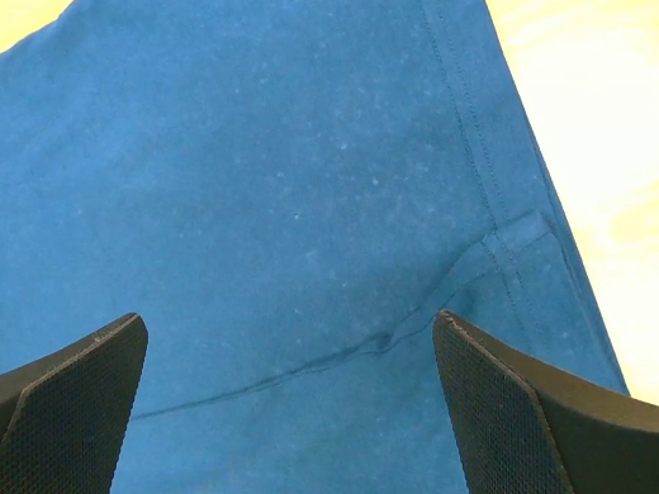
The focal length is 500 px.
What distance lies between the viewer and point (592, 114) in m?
0.21

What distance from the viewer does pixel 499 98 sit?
0.22 m

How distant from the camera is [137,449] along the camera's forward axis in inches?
11.51

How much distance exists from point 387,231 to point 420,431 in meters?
0.10

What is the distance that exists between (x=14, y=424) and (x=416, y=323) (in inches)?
7.19

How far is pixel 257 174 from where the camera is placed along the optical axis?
0.26m

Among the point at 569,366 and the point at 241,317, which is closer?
the point at 569,366

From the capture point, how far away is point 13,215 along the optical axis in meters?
0.31

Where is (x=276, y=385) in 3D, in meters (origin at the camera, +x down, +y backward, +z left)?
(0.074, -0.261, 0.028)

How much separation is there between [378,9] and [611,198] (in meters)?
0.13

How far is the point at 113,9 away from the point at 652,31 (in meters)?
0.26

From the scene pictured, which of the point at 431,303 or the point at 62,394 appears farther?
the point at 431,303

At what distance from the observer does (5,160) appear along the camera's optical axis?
1.006 feet

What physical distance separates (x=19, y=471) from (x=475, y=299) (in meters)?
0.19

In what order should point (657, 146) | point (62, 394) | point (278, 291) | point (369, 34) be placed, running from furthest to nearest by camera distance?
1. point (278, 291)
2. point (369, 34)
3. point (657, 146)
4. point (62, 394)

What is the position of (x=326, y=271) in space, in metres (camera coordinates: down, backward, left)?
(0.012, -0.249, 0.002)

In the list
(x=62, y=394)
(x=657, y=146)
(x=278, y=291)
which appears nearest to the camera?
(x=62, y=394)

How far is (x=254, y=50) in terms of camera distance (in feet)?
0.83

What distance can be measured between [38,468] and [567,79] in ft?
0.74

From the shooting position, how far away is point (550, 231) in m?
0.22

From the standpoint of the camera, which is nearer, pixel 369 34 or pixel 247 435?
pixel 369 34

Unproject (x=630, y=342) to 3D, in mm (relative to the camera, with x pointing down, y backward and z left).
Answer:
(40, -212, -126)

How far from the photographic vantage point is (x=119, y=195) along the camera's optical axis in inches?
11.13
